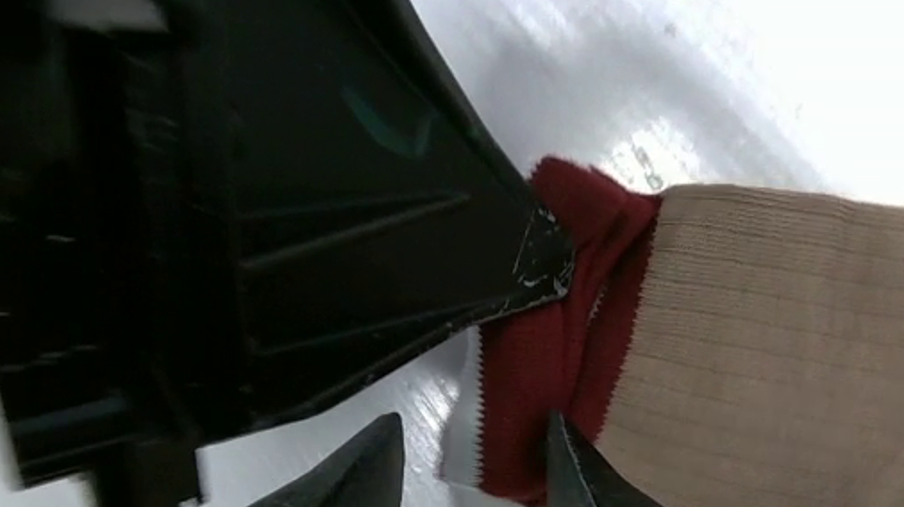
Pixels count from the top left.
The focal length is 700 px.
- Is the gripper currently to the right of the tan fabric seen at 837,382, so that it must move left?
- No.
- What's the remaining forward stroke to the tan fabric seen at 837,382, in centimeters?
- 0.6 cm.
